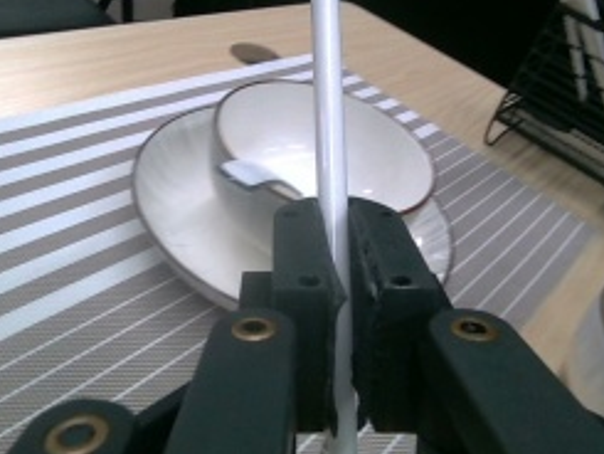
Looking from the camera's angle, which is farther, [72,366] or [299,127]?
[299,127]

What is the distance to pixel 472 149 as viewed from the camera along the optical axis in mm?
470

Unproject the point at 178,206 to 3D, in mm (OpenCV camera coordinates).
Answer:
(-68, -12, 293)

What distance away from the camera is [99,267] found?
260 mm

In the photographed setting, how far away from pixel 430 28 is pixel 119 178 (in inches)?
37.89

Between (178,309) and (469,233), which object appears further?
(469,233)

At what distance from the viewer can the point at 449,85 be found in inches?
22.38

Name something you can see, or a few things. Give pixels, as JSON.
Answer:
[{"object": "long white chopstick", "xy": [326, 62]}]

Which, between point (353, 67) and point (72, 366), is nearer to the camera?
point (72, 366)

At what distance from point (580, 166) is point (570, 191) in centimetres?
3.0

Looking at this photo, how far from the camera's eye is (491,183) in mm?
435

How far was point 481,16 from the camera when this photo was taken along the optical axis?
1004 mm

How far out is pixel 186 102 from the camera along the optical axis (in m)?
0.394

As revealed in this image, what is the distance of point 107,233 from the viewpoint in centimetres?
27.7

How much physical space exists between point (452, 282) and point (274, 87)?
0.157 m

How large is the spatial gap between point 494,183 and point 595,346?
0.218 metres

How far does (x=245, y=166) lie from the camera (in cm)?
20.8

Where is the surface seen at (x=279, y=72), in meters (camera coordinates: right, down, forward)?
(-0.020, -0.138, 0.474)
